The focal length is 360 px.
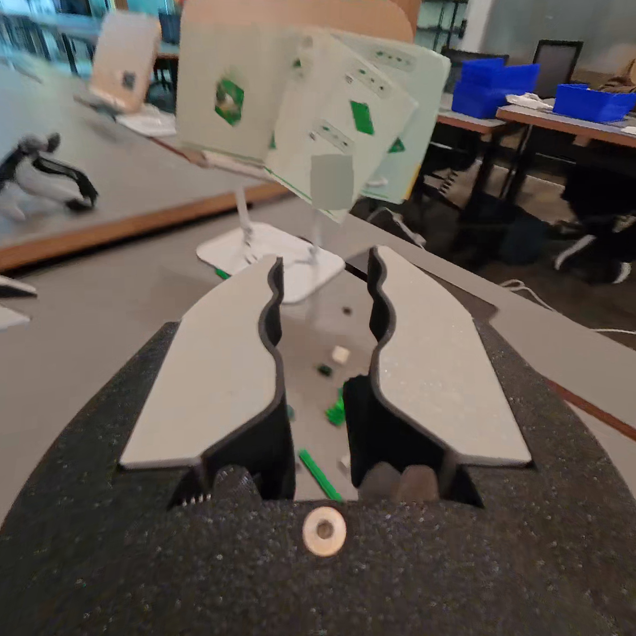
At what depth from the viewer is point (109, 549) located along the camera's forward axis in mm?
53

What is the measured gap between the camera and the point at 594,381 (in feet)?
1.529

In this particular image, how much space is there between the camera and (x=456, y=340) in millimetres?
86

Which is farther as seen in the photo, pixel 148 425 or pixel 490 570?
pixel 148 425

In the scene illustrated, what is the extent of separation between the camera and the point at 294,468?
0.361 m

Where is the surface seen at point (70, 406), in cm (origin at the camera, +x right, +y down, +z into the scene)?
(-25.6, 8.7, 39.8)

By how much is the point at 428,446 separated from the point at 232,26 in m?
0.588

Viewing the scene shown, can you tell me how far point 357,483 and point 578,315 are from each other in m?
1.877

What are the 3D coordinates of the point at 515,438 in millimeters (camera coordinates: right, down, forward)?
(36, 21, 67)

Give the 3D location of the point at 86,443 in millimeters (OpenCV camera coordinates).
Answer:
(-41, 22, 69)

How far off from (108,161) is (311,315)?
2.114 ft

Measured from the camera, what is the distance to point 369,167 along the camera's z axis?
1.418 feet

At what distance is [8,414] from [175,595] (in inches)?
17.72

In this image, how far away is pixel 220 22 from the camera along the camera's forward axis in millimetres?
459

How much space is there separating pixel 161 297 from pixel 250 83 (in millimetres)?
327

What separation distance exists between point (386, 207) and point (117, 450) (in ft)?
8.434

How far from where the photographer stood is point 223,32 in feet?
1.512

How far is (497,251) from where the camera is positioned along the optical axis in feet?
6.605

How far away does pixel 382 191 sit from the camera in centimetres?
46.3
